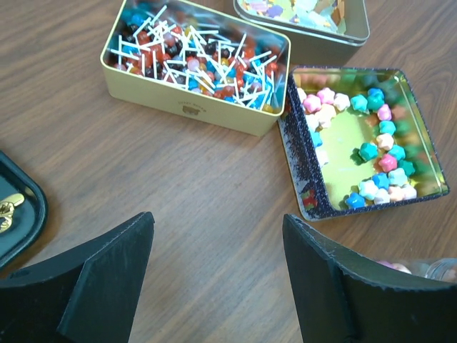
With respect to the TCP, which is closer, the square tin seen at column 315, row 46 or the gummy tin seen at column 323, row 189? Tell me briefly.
the gummy tin
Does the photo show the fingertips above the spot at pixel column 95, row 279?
yes
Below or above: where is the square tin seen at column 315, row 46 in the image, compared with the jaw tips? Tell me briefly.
The square tin seen at column 315, row 46 appears above the jaw tips in the image.
